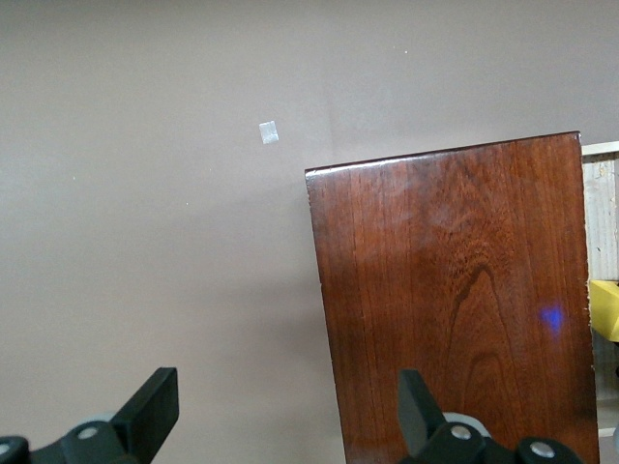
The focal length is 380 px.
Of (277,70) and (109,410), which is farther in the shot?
(109,410)

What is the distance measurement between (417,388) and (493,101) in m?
0.53

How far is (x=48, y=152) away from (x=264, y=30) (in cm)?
38.0

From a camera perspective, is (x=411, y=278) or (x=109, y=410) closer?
(x=411, y=278)

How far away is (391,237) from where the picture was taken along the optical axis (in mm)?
358

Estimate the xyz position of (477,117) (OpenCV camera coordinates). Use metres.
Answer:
(0.238, -0.172, 0.539)

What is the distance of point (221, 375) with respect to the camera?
1.987 ft

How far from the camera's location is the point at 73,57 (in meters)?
0.56

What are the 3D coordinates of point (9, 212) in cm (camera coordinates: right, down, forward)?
(-48.3, -3.8, 59.1)

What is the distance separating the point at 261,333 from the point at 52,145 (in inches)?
17.16

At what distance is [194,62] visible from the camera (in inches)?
21.61

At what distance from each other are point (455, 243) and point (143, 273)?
0.47m

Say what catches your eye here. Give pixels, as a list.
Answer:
- block (606,309)

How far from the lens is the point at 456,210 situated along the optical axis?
352 millimetres

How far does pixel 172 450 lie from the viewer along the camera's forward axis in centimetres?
62.6

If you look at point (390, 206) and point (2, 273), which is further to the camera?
point (2, 273)

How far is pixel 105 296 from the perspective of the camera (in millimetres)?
600

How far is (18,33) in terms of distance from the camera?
557 mm
